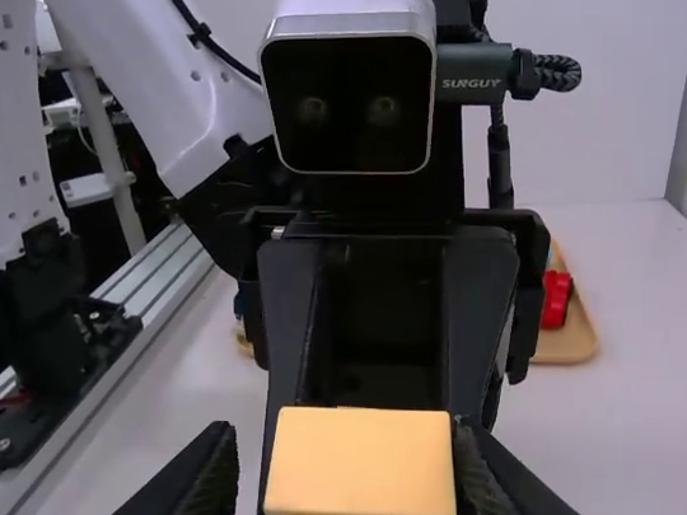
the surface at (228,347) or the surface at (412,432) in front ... the surface at (412,432)
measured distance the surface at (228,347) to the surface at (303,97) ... 47 centimetres
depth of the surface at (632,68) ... 70 centimetres
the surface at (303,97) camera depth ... 13 centimetres
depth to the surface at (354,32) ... 11 centimetres
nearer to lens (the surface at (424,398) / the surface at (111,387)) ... the surface at (424,398)
